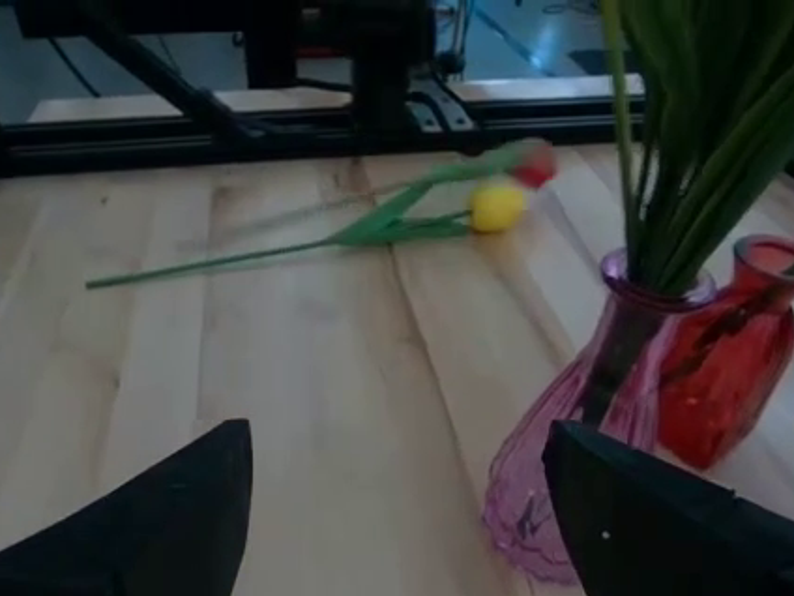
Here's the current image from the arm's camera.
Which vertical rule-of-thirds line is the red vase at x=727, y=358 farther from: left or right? left
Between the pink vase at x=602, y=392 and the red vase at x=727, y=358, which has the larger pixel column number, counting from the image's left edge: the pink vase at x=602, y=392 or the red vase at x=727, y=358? the red vase
